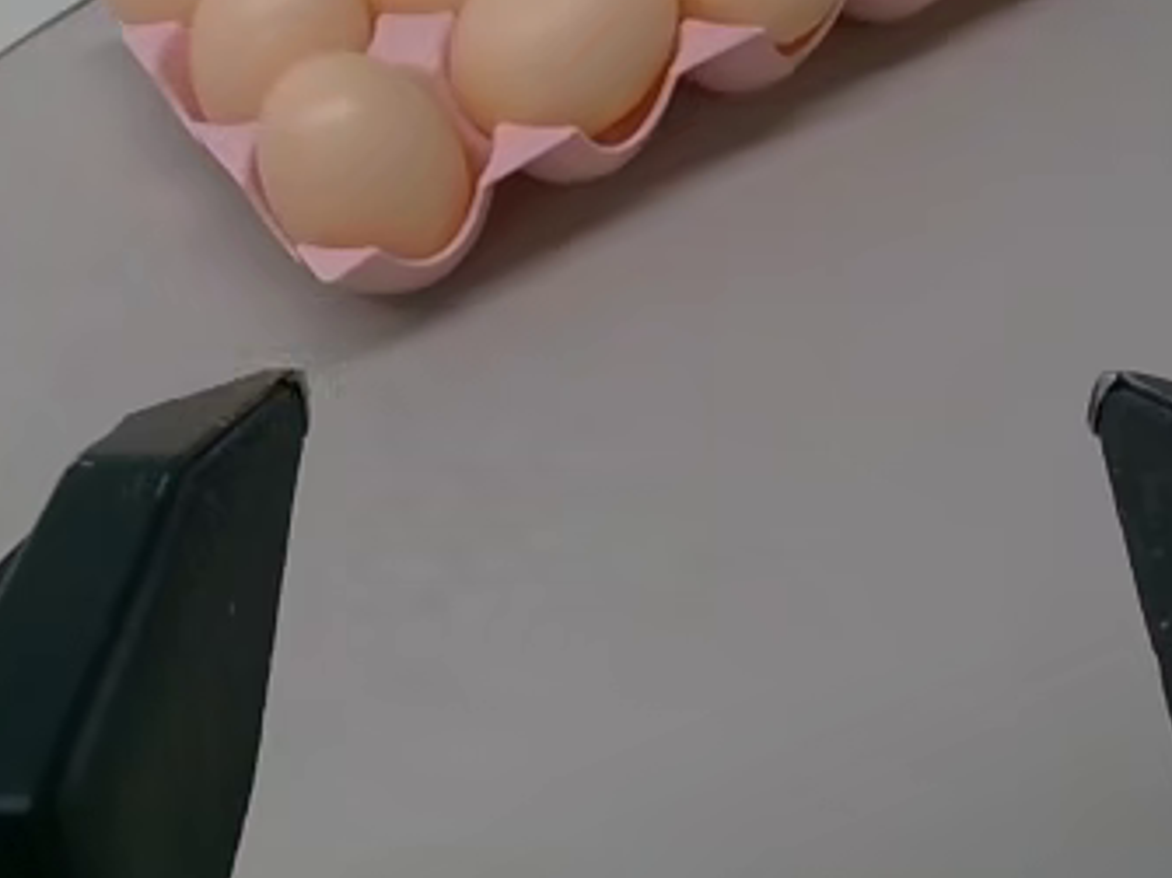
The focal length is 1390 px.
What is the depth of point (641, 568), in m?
0.224
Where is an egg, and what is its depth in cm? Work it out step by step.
Position in the image: (565, 36)
Edge pixels: (457, 25), (673, 40)
Apparent size = sqrt((673 - 457)^2 + (40 - 25)^2) = 217 px
Physical size ≈ 4.3 cm
Depth = focal length * physical size / apparent size = 1390 * 4.3 / 217 = 27.5 cm
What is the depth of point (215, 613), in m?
0.077
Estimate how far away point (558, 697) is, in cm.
20.8
